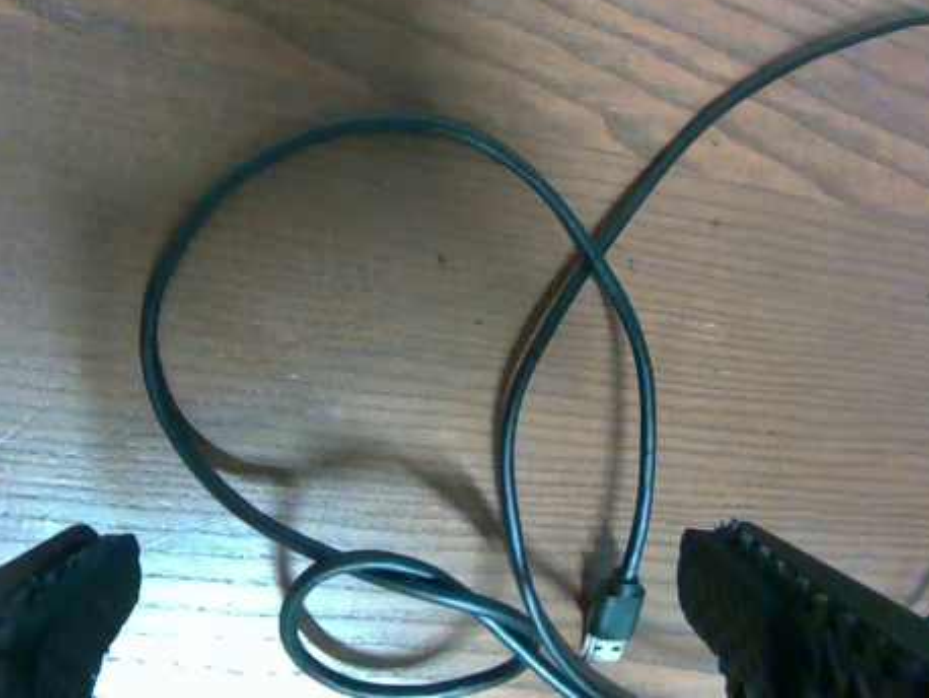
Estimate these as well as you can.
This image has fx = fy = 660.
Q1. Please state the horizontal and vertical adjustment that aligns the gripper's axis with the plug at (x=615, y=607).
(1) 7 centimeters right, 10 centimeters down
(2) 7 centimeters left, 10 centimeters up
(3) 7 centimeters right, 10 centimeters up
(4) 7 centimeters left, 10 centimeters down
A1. 1

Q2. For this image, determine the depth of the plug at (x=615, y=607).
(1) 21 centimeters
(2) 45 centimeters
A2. 1

